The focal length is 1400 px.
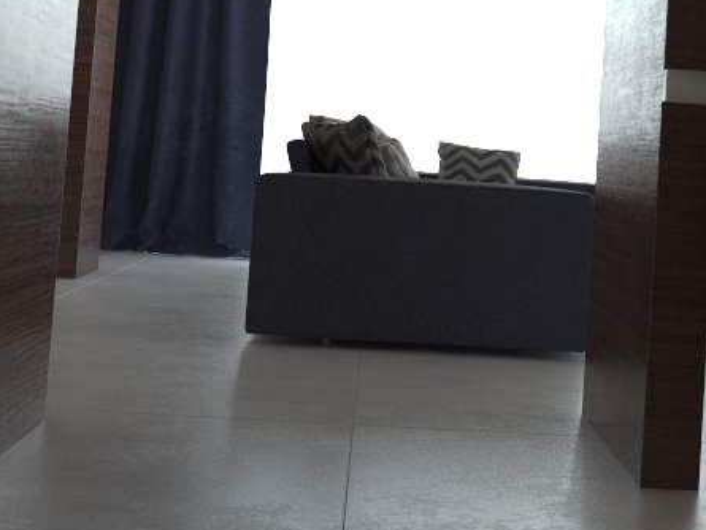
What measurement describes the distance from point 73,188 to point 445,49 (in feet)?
8.08

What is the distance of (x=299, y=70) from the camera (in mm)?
7397

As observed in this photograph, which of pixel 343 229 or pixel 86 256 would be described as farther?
pixel 86 256

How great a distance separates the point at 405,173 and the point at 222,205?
3021 mm

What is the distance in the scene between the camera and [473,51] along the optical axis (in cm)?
742

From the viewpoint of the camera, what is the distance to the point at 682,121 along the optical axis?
8.27ft

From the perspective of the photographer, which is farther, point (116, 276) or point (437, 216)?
point (116, 276)

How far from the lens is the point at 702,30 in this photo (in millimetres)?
2506

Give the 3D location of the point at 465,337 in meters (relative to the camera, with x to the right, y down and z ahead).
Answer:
(0.33, 0.21, 4.16)

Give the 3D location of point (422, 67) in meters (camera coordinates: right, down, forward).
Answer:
(0.37, -1.06, 7.46)

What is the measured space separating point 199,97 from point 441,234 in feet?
11.5

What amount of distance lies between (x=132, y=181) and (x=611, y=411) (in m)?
4.89

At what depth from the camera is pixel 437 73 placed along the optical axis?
24.4 feet

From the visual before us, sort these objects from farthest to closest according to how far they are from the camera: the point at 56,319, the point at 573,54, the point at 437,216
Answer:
the point at 573,54
the point at 56,319
the point at 437,216

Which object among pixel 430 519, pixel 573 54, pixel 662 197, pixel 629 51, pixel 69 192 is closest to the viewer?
pixel 430 519

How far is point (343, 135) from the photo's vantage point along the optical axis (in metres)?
4.31

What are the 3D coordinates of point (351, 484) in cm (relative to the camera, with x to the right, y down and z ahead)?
(0, 37, 249)

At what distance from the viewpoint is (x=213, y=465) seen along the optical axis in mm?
2592

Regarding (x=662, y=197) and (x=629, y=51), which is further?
(x=629, y=51)

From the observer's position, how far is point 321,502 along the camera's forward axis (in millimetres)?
2364

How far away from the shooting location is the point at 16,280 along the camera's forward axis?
2582 mm

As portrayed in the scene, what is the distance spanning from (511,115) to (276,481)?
204 inches

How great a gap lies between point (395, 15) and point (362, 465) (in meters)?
5.05
